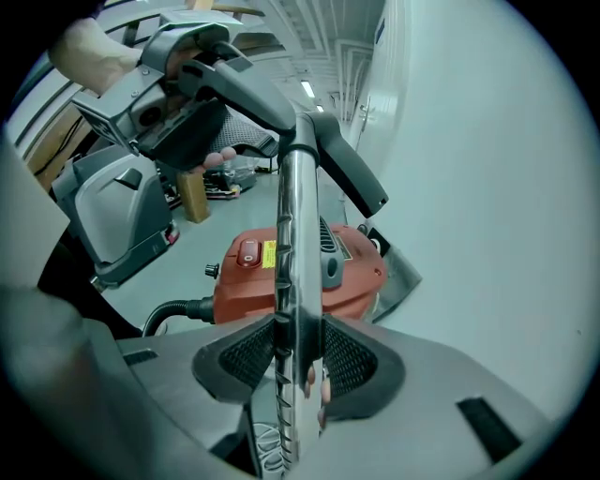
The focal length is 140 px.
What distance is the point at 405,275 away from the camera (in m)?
0.24

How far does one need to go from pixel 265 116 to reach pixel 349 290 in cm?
19.3

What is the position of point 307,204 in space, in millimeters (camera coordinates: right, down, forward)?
(6, -28, 103)

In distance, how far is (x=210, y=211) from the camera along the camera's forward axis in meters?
1.23

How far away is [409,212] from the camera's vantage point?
30.2cm

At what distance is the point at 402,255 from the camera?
0.27 meters

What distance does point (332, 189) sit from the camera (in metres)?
2.44

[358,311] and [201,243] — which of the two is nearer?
[358,311]

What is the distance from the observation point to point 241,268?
186 mm

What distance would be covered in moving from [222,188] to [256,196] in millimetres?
415

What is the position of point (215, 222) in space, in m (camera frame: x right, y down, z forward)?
(-0.706, -0.160, 1.081)

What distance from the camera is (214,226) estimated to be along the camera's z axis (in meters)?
1.03

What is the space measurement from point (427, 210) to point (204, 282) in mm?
892

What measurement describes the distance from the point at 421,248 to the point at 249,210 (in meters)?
1.37

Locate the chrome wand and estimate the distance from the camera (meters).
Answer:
(298, 273), 0.096 meters

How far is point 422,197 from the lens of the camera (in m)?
0.26

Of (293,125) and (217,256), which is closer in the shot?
(293,125)

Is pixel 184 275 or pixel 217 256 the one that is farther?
pixel 217 256
